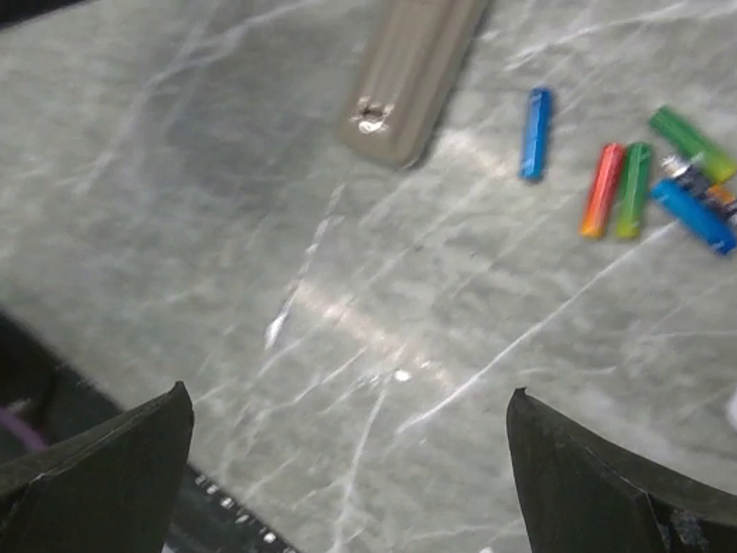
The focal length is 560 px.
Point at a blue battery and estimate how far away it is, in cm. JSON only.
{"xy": [693, 215], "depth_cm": 24.3}
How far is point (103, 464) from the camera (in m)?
0.102
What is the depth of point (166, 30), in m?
0.366
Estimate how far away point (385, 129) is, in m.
0.305
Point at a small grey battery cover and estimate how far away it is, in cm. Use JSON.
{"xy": [415, 55], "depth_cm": 29.3}
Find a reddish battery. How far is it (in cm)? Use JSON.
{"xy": [600, 204], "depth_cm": 25.7}
